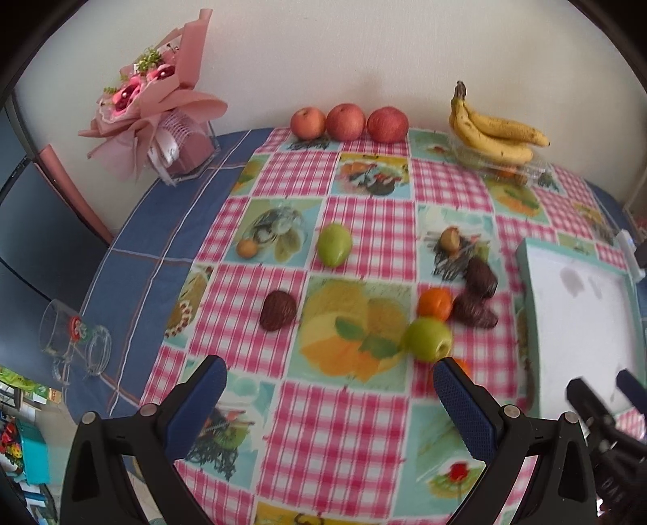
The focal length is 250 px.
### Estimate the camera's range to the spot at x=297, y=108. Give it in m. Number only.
0.441

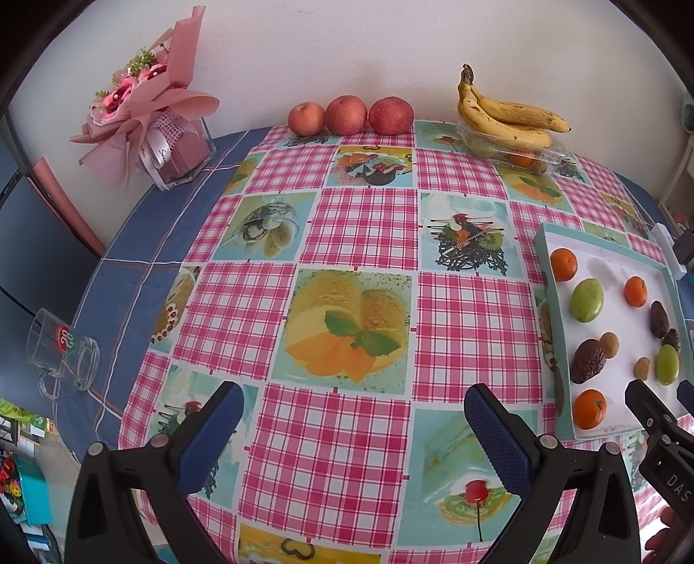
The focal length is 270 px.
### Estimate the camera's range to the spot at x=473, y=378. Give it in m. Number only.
0.200

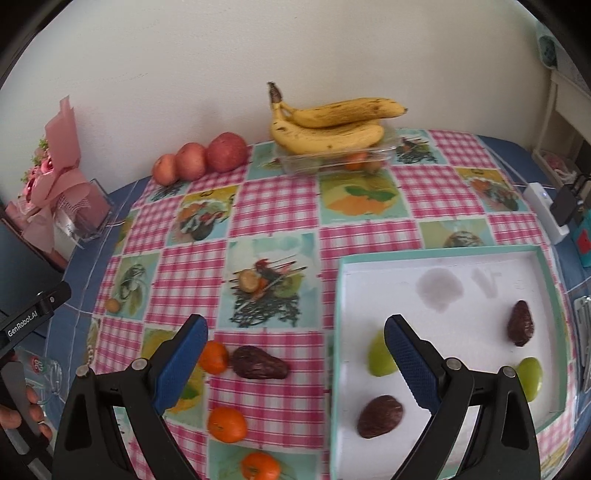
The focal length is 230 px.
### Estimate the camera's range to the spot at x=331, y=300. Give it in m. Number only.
0.233

